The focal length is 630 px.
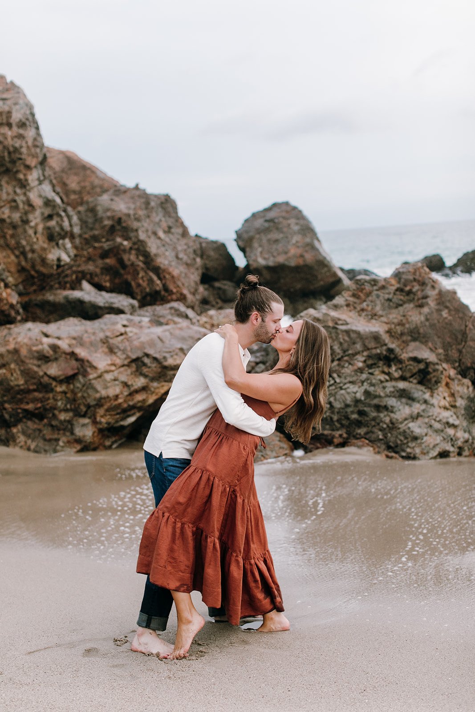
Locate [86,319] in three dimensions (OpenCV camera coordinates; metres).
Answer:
(-1.93, -0.46, 8.12)

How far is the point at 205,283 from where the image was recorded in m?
13.4

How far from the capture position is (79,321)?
6664 mm

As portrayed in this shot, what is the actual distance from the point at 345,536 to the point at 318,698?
2.04 metres

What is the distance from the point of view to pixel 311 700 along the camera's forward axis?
7.77 ft

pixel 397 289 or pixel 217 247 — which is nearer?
pixel 397 289

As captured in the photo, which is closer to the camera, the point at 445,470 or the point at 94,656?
the point at 94,656

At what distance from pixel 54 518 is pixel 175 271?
6.47m

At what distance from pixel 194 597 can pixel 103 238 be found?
298 inches

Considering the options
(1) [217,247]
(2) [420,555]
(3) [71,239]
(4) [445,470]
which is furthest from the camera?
(1) [217,247]

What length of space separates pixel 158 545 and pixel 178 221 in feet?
30.0

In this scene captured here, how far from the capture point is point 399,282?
23.2 feet

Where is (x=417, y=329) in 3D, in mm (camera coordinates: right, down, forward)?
(1887, -273, 6656)

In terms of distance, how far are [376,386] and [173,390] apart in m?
3.62

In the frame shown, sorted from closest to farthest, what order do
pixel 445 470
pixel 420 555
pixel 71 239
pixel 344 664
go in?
pixel 344 664
pixel 420 555
pixel 445 470
pixel 71 239

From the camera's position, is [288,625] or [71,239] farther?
[71,239]

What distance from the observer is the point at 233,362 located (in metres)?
3.01

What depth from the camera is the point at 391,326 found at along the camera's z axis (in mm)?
6750

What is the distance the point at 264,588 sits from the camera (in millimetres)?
3145

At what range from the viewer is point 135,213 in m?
10.5

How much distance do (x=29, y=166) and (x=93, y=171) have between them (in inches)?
277

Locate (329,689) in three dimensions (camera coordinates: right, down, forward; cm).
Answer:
(35, 129, 245)

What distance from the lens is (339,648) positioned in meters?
2.86
